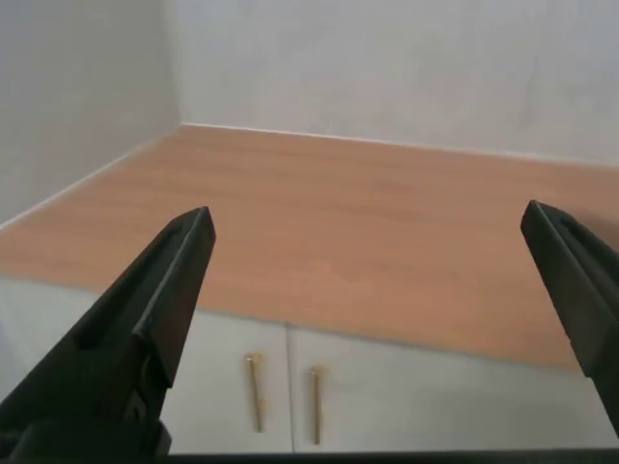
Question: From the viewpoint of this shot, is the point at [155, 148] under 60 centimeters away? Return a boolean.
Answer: False

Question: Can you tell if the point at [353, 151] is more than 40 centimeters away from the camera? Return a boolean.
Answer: True

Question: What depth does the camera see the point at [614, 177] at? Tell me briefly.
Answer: Close to 81.0 centimeters.

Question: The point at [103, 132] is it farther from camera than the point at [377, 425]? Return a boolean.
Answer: True

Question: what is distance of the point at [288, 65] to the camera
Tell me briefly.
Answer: 94.2 centimeters, roughly.

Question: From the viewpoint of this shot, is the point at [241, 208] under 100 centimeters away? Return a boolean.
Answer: True

